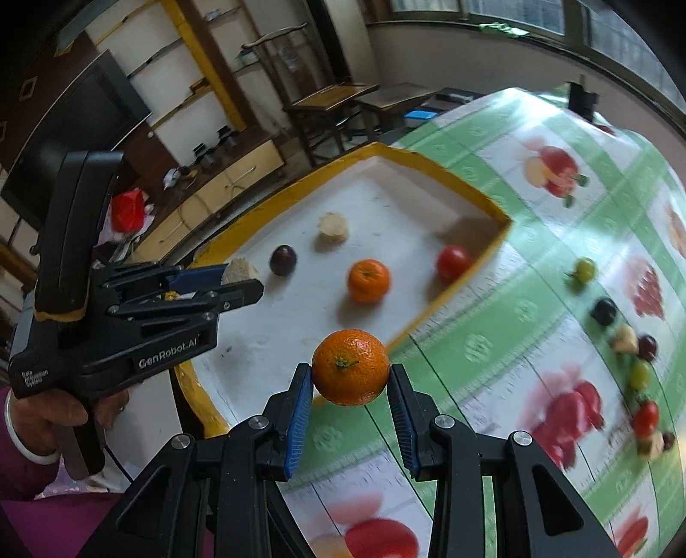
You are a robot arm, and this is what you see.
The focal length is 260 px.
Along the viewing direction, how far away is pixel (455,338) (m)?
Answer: 0.196 meters
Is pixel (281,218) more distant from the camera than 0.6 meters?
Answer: no
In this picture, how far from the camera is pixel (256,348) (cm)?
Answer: 23.0 centimeters
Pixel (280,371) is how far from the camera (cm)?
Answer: 21.6 centimeters
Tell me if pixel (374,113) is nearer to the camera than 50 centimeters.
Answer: no
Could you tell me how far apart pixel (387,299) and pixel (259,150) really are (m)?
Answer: 1.616 meters
